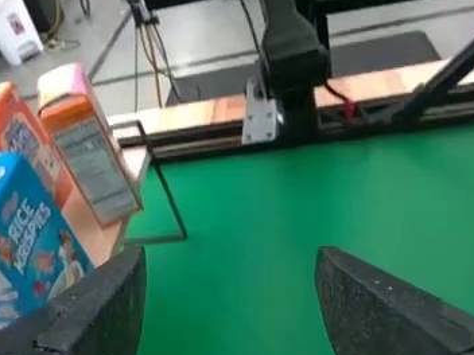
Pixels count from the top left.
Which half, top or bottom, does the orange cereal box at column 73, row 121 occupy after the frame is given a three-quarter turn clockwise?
Bottom.

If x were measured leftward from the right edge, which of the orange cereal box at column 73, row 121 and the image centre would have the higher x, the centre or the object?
The object.

